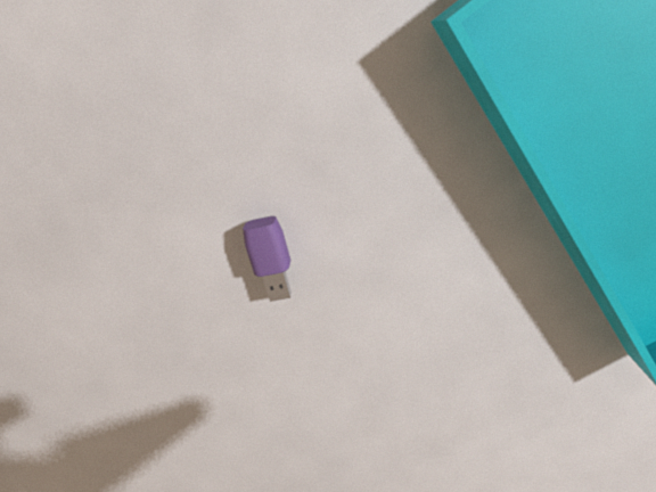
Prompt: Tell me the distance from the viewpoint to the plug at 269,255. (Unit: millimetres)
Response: 168 mm

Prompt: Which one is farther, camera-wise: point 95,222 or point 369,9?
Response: point 95,222

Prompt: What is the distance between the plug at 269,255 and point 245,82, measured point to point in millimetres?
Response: 58 mm

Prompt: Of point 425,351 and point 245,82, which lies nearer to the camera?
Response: point 245,82

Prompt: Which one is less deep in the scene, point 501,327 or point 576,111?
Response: point 576,111

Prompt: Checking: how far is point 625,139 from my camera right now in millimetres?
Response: 157 mm

